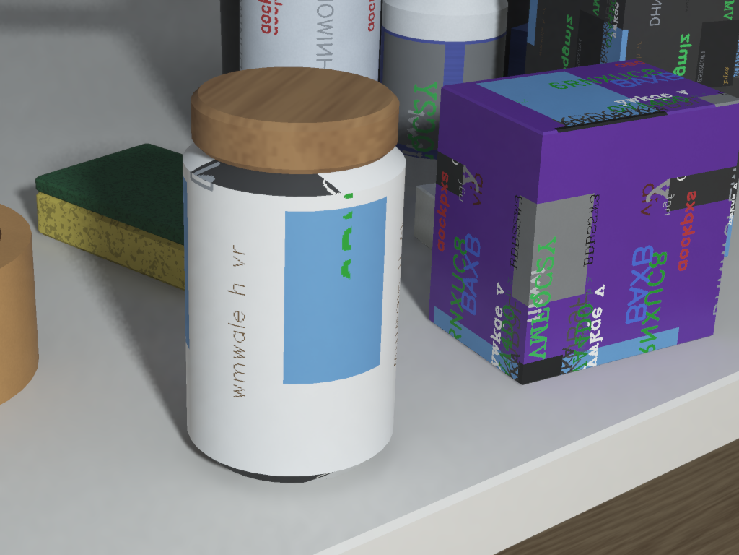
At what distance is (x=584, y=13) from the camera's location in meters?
0.604

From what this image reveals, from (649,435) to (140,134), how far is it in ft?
1.161

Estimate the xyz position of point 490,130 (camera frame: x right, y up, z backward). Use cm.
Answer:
(4.2, 5.0, -51.8)

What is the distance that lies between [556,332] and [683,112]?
88 mm

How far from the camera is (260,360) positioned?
44.3 cm

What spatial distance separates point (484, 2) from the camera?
26.94 inches

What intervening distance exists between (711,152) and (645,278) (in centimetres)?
5.0

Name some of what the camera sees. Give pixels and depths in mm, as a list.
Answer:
- box (580, 214): 514 mm

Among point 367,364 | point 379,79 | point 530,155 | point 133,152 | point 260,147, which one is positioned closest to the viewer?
point 260,147

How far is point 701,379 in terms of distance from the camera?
539 millimetres

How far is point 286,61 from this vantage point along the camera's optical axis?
62.5cm

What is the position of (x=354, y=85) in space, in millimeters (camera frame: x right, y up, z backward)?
(-4, 58, -453)

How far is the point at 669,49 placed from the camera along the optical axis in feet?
1.944

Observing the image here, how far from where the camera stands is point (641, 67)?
571 mm

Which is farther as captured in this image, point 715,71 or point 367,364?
point 715,71

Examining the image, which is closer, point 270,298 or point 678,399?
point 270,298

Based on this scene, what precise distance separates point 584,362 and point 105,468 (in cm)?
17.7

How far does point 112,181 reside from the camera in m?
0.631
